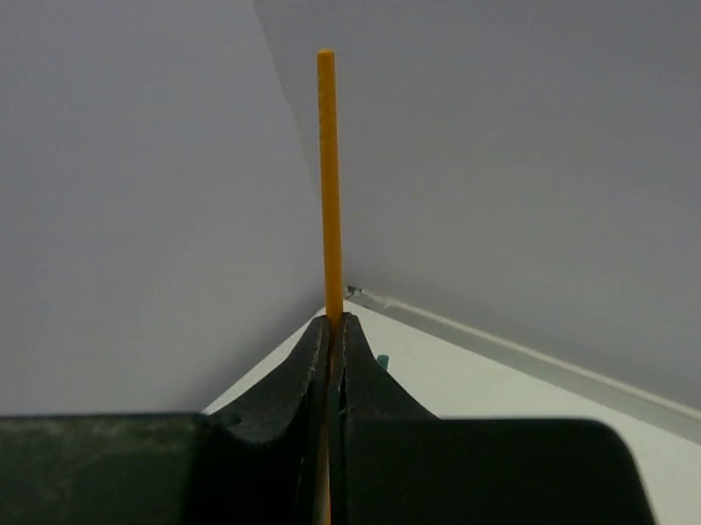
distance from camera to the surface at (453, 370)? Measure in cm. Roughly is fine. 47 centimeters
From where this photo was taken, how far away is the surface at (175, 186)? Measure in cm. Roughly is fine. 46 centimeters
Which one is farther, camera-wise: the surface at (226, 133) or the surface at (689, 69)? the surface at (226, 133)
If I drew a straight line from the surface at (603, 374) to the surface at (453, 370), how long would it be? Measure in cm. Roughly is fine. 13 centimeters
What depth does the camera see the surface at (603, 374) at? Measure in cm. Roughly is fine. 43 centimeters
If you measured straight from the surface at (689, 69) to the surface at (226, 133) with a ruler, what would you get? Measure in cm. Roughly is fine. 38 centimeters
